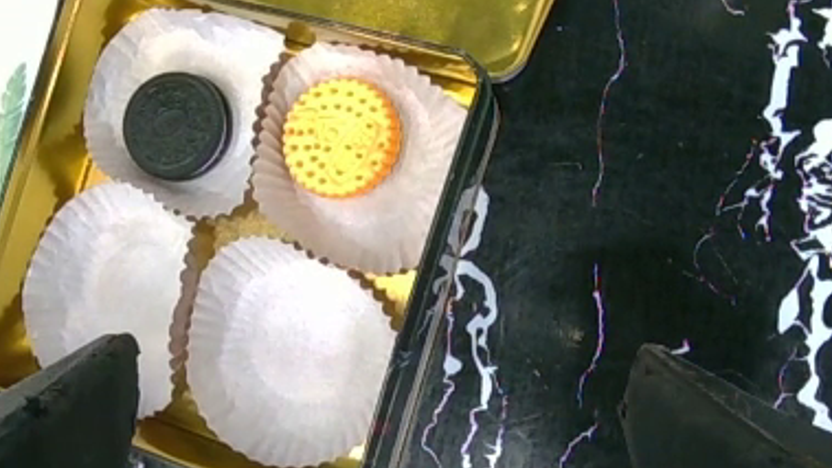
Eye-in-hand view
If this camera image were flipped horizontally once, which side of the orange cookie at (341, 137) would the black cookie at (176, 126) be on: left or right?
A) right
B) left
A)
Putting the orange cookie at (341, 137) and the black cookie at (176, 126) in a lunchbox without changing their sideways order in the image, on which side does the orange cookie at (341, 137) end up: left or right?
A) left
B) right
B)
